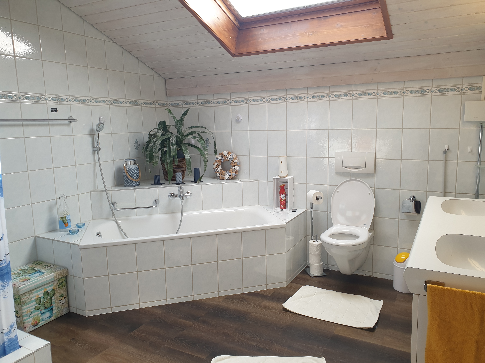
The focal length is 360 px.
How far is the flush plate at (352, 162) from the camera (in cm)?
314.1
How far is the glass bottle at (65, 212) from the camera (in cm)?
289.2
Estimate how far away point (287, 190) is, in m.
3.355
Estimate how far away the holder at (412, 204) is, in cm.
292.9
